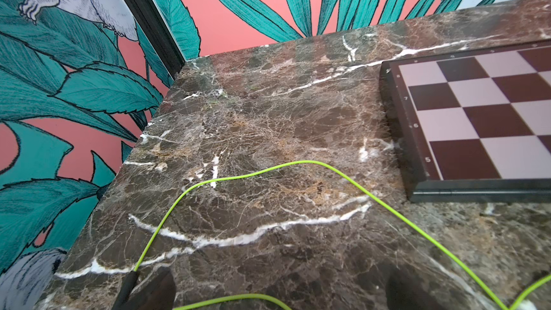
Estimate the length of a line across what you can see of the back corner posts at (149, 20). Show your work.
Physical size ≈ 4.1 cm
Edges: (140, 26), (161, 14)
Apparent size = sqrt((161 - 140)^2 + (26 - 14)^2) = 24 px
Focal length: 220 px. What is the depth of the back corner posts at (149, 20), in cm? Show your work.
Depth = focal length * physical size / apparent size = 220 * 4.1 / 24 = 37.6 cm
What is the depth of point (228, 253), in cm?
16.9
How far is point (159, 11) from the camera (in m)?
0.375
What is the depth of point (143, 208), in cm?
21.4
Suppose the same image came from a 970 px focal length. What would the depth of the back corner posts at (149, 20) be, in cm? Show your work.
Depth = focal length * physical size / apparent size = 970 * 4.1 / 24 = 165.7 cm
